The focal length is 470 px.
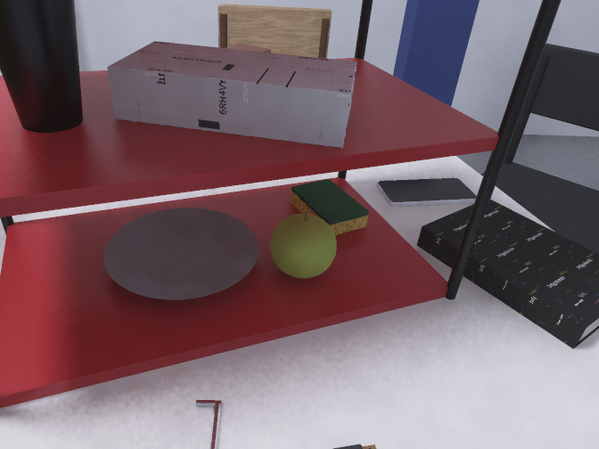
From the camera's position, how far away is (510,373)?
0.485 metres

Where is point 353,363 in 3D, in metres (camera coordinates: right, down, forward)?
(0.054, 0.139, 0.478)

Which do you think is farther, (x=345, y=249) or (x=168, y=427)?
(x=345, y=249)

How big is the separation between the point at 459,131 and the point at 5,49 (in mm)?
398

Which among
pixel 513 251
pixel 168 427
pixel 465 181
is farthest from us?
pixel 465 181

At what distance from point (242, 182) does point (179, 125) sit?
97 millimetres

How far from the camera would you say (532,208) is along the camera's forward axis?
1.421 m

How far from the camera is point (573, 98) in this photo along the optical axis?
147.9 cm

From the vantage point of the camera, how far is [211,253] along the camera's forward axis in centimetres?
57.6

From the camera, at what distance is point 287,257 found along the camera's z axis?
519mm

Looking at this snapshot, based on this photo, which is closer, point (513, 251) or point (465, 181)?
point (513, 251)

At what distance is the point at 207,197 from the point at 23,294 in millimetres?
281

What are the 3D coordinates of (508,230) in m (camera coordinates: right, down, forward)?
(0.280, 0.008, 0.650)

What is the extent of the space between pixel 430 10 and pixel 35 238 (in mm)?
1613

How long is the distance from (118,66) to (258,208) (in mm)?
316

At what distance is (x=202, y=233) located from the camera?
606mm

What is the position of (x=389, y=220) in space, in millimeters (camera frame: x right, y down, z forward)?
(133, -6, 707)

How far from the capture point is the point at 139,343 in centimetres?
45.4

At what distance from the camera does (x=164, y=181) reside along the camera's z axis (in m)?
0.345

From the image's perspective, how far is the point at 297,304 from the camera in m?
0.520

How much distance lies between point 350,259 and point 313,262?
0.300 feet

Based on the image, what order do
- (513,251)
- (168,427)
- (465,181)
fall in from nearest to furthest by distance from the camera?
(168,427) → (513,251) → (465,181)
